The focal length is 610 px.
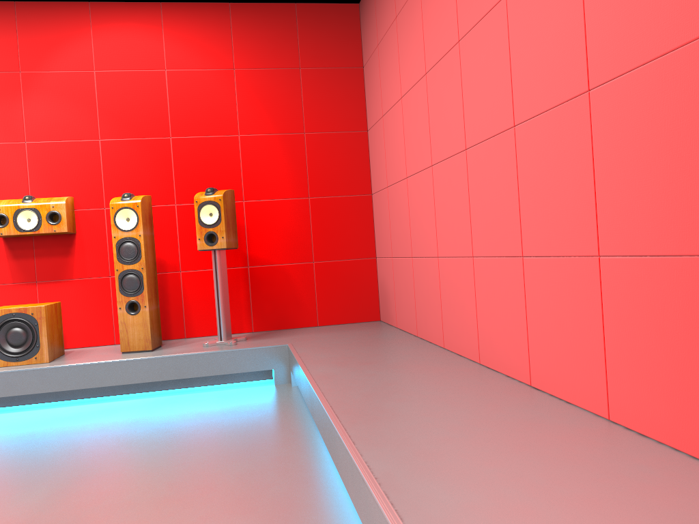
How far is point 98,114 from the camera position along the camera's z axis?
440 centimetres

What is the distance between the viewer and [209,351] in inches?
150

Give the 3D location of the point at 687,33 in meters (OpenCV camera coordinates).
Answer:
(0.79, -0.54, 1.42)

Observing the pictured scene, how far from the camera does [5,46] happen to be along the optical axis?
4.28 metres

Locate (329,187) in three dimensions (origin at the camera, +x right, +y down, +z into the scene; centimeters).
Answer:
(-16, -58, 471)

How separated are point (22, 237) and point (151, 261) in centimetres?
104

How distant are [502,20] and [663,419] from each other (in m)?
1.57

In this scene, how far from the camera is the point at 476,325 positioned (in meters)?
2.82

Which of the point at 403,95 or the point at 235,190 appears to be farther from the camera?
the point at 235,190

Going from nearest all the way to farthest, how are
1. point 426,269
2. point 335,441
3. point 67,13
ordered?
point 335,441
point 426,269
point 67,13

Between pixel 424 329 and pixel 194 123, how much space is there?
233 cm

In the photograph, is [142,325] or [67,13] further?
[67,13]

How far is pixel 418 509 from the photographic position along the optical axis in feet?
4.30

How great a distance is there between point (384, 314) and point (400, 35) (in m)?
2.02

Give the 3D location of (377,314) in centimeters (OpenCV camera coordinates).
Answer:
(22, 42, 478)

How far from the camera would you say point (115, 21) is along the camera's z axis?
4.42 meters

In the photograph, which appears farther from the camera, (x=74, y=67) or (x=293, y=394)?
(x=74, y=67)

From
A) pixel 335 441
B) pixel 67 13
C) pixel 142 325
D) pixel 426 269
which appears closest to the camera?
pixel 335 441

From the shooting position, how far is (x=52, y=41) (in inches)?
171

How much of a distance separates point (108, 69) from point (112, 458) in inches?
117

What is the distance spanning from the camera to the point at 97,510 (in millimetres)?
2056

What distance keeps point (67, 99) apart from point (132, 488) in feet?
10.4

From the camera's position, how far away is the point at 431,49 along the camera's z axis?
318cm
